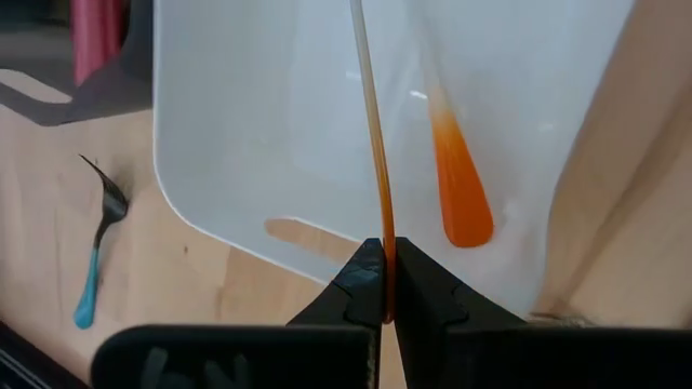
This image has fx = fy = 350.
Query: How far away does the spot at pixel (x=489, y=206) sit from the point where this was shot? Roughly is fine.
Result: Approximately 16 cm.
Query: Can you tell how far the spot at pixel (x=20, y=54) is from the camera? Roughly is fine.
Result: Looks like 20 cm.
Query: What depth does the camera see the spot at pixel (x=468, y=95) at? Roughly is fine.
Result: The depth is 16 cm.
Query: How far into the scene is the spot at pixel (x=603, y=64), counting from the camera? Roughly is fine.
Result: I'd estimate 14 cm.
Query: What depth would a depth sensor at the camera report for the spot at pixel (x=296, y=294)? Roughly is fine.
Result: That's 23 cm.
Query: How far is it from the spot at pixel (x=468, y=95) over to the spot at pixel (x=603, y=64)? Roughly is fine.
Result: roughly 5 cm
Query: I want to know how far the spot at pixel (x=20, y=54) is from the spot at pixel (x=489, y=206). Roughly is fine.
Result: About 27 cm.
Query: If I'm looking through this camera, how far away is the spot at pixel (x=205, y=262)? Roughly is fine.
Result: 25 cm or so.
